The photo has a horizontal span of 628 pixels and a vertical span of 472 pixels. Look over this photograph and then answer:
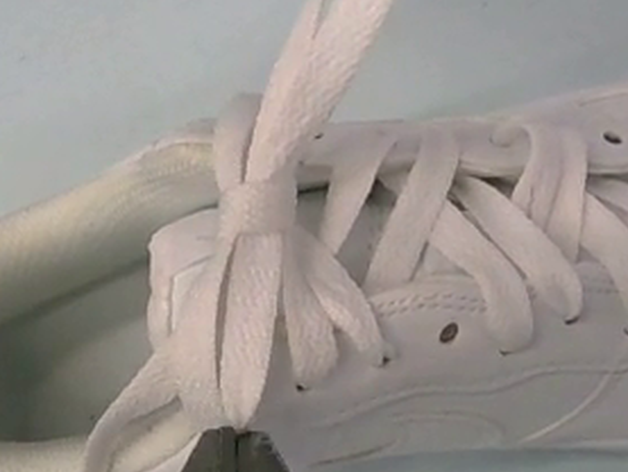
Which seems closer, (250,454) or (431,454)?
(250,454)

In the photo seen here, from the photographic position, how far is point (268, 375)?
14.9cm

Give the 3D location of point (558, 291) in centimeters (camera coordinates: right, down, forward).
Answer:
(4.4, 1.0, 16.2)

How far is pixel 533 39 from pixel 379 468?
5.49 inches

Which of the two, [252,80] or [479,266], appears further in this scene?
[252,80]

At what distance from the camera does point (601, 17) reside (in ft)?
0.934

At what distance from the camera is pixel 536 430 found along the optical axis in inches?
7.40

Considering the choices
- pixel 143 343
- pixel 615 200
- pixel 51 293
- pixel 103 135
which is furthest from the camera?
pixel 103 135

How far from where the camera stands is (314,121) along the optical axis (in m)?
0.150

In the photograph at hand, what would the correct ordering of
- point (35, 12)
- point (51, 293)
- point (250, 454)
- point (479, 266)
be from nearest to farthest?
point (250, 454), point (479, 266), point (51, 293), point (35, 12)

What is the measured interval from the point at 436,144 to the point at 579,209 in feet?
0.098

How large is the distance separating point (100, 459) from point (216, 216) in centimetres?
5.2

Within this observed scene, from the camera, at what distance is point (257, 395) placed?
0.471ft

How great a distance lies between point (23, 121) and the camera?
1.043ft

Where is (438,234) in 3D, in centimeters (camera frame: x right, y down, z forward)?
(2.3, 0.0, 16.9)

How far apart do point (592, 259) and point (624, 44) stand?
13.1 centimetres

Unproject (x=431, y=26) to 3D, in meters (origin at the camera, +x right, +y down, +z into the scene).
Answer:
(0.037, -0.066, 0.296)

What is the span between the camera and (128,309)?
245 millimetres

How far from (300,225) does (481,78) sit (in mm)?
140

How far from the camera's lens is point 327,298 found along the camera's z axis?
0.498ft

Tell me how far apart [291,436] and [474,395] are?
0.037m

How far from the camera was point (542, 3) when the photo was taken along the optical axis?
0.953ft

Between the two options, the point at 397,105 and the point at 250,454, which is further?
the point at 397,105
